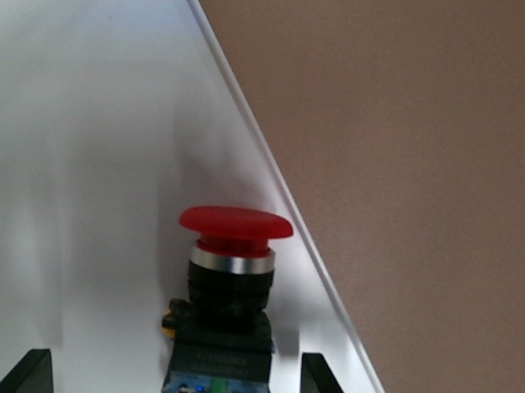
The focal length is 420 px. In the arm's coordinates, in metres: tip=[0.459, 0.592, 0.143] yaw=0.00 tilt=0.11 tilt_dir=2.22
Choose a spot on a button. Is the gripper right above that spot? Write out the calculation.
Button: at (223, 322)
Spot straight below the gripper: (180, 362)
Gap right in the picture ≈ 0.017 m
Gap up in the picture ≈ 0.020 m
Picture right, in the arm's axes = (cos(yaw), sin(yaw)) = (cos(0.00), sin(0.00)) = (1.000, 0.000)
Picture up, in the arm's axes = (-sin(yaw), cos(yaw)) = (0.000, 1.000)
Move = gap right · picture right + gap up · picture up = 0.017 · (1.000, 0.000) + 0.020 · (0.000, 1.000) = (0.017, 0.020) m
New position = tip + move = (0.459, 0.592) + (0.017, 0.020) = (0.476, 0.612) m
Distance to move = √(0.017² + 0.020²) = 0.026 m
Lined up (within 0.02 m)? 0.026 ≥ 0.02, so no
